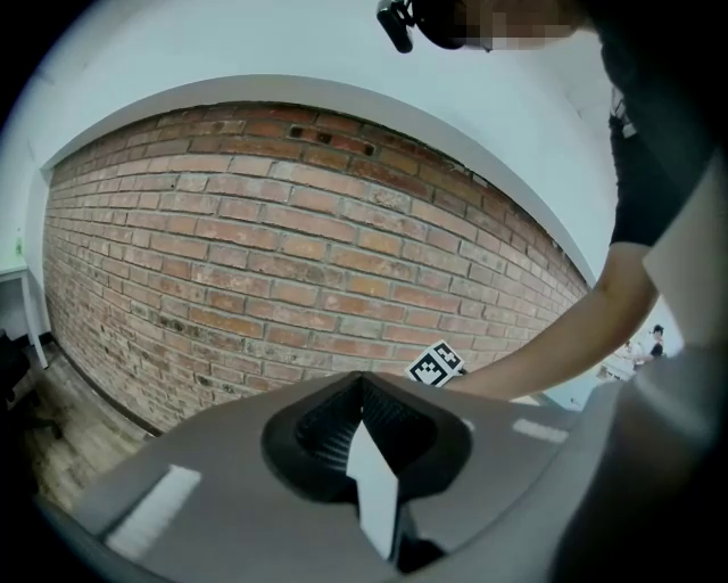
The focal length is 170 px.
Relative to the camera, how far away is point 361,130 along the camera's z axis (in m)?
0.356

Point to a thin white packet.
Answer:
(373, 495)

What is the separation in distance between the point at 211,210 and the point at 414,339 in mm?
669

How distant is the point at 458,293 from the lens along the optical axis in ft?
1.634

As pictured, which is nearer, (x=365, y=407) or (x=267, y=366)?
(x=365, y=407)

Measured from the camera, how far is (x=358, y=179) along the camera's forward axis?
0.385 m

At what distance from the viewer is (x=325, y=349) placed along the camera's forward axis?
450 mm

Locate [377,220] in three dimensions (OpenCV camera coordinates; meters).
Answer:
(0.035, -0.176, 0.413)

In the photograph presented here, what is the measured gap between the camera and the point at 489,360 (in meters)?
0.596

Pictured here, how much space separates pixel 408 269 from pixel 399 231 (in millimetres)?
103

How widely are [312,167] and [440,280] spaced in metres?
0.459

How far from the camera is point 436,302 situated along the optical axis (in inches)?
19.19

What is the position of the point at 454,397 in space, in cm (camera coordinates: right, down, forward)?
(4.1, 4.8, 6.4)

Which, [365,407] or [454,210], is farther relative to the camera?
[454,210]

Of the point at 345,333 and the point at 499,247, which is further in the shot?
the point at 499,247

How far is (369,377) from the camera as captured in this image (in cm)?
9.6

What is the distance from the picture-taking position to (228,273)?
0.366 m

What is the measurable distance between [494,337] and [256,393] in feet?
2.867
